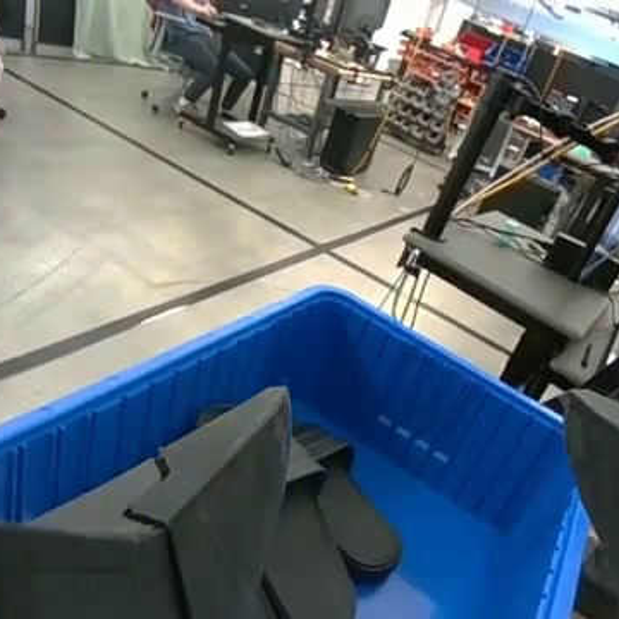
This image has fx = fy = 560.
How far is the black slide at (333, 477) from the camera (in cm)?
61.6
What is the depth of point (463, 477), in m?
0.775
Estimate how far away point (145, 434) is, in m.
0.557
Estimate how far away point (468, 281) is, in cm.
121.2
